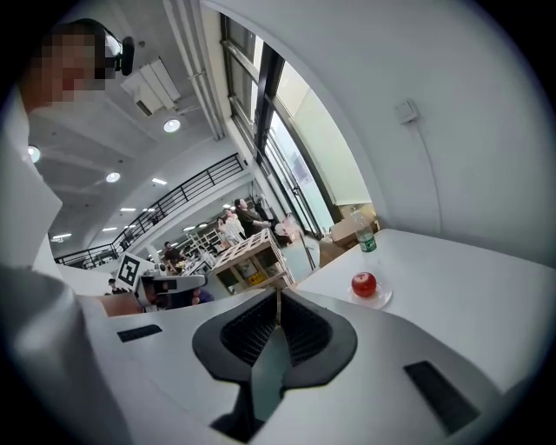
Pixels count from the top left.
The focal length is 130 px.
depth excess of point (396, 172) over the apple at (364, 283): 13.2 cm
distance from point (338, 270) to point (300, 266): 179.3 cm
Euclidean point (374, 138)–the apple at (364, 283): 62.9 cm
